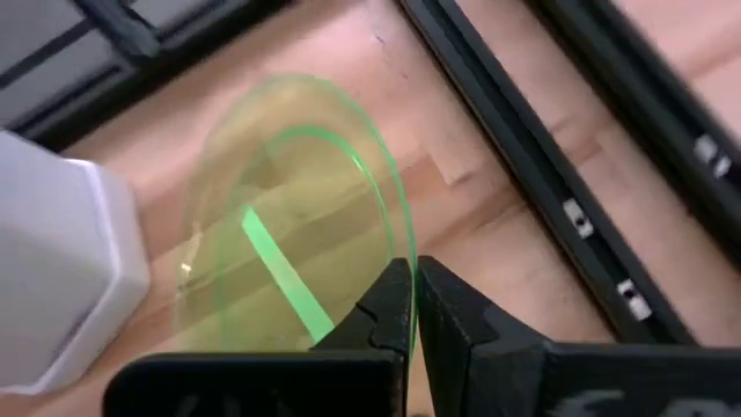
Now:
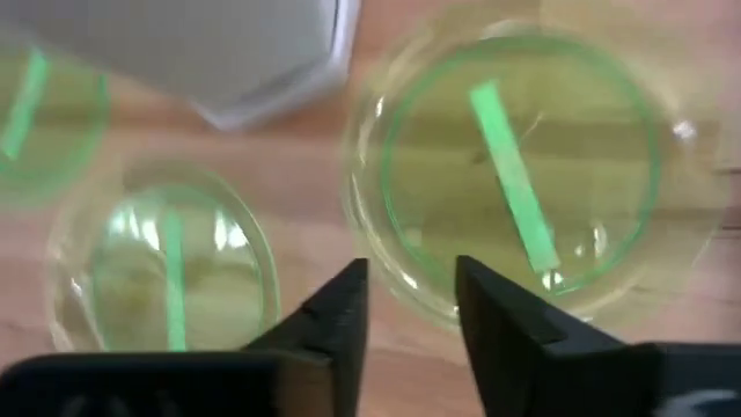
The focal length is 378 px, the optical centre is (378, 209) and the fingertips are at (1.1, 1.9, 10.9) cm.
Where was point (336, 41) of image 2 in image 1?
[112, 261]
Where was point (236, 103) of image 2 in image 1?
[50, 363]
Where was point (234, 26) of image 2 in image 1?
out of view
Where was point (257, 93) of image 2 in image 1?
[64, 342]
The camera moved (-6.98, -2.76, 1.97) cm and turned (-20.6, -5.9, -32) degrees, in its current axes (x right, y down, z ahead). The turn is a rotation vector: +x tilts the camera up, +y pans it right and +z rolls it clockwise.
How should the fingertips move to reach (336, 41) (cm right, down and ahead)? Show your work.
Match in image 1: (112, 261)
Lens distortion: small
With the camera's turn undone = (112, 261) rotated by (20.6, 5.9, 32) degrees = (197, -12)
Parallax in x = 197 - 336 = -139 px
Pixels from centre = 197 - 378 = -181 px
Depth = (focal length · move right - pixels from centre · move ahead) / parallax = (378 · (-6.98) - (-181) · 1.97) / (-139) = (-2638.44 - (-356.57)) / (-139) = -2281.87 / (-139) = 16.4 cm
Right of the camera = (x - centre x) · depth / focal length = (336 - 378) · 16.4 / 378 = -1.8 cm
Down from the camera = (y - centre y) · depth / focal length = (41 - 209) · 16.4 / 378 = -7.3 cm
From the fingertips = (right, down, depth) - fingertips = (-1.8, -7.3, 16.4) - (1.1, 1.9, 10.9) = (-2.9, -9.2, 5.5) cm
Between the fingers? no
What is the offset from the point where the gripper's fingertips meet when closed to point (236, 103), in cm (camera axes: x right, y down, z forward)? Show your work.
Match in image 1: (50, 363)
Lens distortion: small
With the camera's turn undone = (50, 363) rotated by (20.6, 5.9, 32) degrees = (117, 52)
Parallax in x = 117 - 236 = -119 px
Pixels from centre = 117 - 378 = -261 px
Depth = (focal length · move right - pixels from centre · move ahead) / parallax = (378 · (-6.98) - (-261) · 1.97) / (-119) = (-2638.44 - (-514.17)) / (-119) = -2124.27 / (-119) = 17.9 cm
Right of the camera = (x - centre x) · depth / focal length = (236 - 378) · 17.9 / 378 = -6.7 cm
Down from the camera = (y - centre y) · depth / focal length = (103 - 209) · 17.9 / 378 = -5.0 cm
From the fingertips = (right, down, depth) - fingertips = (-6.7, -5.0, 17.9) - (1.1, 1.9, 10.9) = (-7.8, -6.9, 7.0) cm
Between the fingers? no
